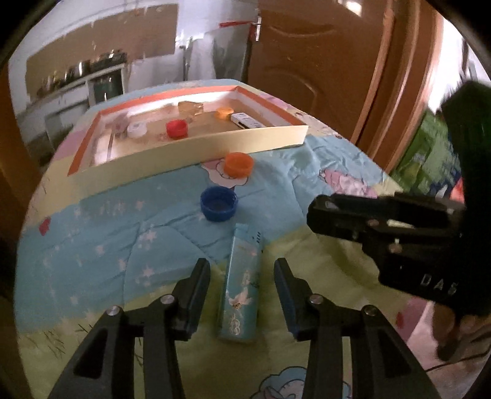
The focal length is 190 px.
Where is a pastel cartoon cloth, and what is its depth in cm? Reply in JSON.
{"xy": [120, 245], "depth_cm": 12.4}
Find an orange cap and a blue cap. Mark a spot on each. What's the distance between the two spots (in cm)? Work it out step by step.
Orange cap: pixel (239, 164), depth ~ 18.9 cm
Blue cap: pixel (218, 201), depth ~ 16.0 cm
Difference across the image ~ 4.4 cm
Depth difference = 18.9 - 16.0 = 2.9 cm
Distance = sqrt(difference across the image**2 + depth difference**2) = sqrt(4.4**2 + 2.9**2) = 5.3 cm
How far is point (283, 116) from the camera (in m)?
0.26
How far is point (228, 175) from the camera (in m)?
0.19
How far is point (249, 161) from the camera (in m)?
0.19
